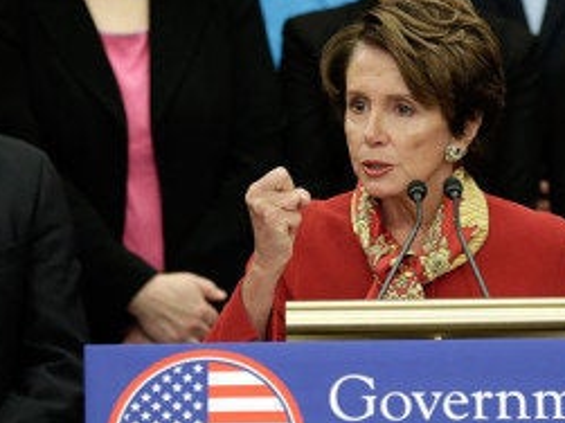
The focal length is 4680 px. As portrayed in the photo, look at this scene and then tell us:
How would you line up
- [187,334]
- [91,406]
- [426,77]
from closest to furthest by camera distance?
[91,406]
[426,77]
[187,334]

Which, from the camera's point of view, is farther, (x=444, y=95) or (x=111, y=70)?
(x=111, y=70)

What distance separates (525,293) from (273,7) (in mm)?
3909

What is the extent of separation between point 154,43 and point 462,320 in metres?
4.44

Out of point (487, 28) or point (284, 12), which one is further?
point (284, 12)

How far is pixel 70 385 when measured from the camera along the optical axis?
32.1 ft

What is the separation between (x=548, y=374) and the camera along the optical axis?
7.39 metres

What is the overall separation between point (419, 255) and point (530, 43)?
124 inches

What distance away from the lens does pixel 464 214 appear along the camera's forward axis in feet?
30.0

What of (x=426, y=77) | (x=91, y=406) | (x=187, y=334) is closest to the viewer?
(x=91, y=406)

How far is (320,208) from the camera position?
9337 millimetres

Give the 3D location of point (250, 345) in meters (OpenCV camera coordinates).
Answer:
(-0.05, 0.21, 7.41)

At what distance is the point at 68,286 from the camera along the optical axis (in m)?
9.98

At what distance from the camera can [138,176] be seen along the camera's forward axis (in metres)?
11.8

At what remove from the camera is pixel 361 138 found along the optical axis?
8.99 meters

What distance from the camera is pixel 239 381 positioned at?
24.2 ft

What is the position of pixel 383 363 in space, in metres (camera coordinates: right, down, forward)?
(0.16, 0.24, 7.37)

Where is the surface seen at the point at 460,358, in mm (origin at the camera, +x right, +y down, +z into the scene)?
(281, 233, 7394)

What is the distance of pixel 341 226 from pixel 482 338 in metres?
1.68

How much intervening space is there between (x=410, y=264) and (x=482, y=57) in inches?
19.3

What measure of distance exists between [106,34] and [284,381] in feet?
15.4

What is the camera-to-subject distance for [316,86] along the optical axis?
473 inches
